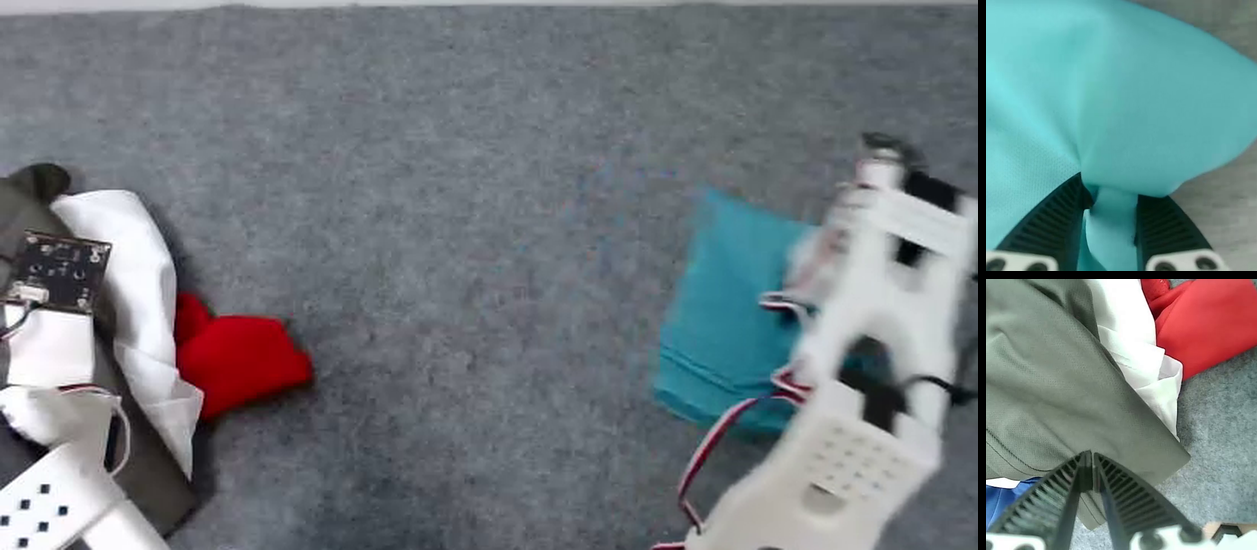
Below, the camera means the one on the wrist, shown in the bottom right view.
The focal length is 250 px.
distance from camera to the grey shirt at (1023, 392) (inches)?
It's about 7.0 in away.
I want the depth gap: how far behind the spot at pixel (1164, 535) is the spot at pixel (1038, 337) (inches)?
The gap is 3.2 in.
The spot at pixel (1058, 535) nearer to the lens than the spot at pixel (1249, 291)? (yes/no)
yes
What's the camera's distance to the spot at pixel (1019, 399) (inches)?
Around 7.3 in.
